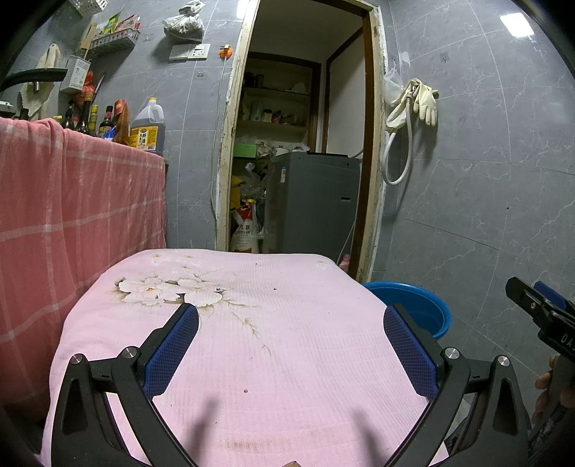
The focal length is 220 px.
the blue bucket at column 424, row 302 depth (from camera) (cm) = 51
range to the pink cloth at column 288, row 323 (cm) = 24
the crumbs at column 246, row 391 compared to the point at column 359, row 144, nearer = crumbs at column 246, row 391
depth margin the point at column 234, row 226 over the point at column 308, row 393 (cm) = 165
